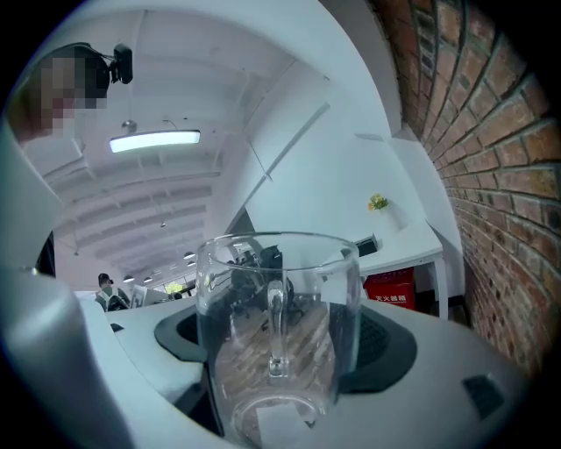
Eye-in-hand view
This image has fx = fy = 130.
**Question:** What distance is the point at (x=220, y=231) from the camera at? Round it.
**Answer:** 4.2 m

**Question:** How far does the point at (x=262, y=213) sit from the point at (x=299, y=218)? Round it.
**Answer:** 0.8 m

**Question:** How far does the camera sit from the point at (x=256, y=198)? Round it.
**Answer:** 2.3 m

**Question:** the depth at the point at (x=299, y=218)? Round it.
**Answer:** 1.7 m

